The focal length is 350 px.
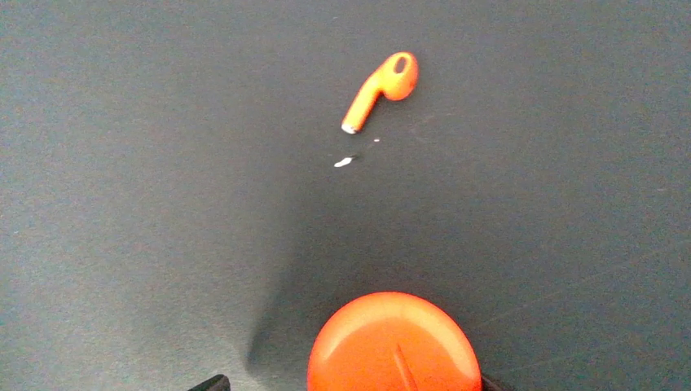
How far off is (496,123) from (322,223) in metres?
0.07

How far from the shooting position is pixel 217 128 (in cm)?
13.6

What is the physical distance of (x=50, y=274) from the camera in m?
0.14

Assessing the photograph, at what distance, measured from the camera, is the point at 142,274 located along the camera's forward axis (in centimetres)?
13.1

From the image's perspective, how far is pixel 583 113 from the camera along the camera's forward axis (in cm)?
11.8

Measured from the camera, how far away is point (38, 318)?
0.13 meters

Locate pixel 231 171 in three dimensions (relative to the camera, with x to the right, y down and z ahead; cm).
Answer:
(-4.2, -0.9, 13.3)

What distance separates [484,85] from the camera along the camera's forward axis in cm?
12.5

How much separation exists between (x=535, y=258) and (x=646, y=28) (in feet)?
0.29

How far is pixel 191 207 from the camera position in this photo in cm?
13.3

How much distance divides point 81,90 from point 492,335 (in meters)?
0.19

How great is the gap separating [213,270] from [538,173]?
0.12 m

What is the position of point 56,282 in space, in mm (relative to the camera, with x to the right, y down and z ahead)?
(-111, 33, 135)

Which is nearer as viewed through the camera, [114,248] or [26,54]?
[114,248]

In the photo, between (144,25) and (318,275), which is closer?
(318,275)

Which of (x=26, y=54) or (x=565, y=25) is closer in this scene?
(x=565, y=25)

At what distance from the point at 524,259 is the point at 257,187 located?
9.5 cm

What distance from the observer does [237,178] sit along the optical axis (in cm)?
13.2

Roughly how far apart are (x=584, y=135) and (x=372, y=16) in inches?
3.41

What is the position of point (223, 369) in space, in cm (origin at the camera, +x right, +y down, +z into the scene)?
(-4.1, 6.0, 12.1)

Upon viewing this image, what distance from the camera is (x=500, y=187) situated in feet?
0.39
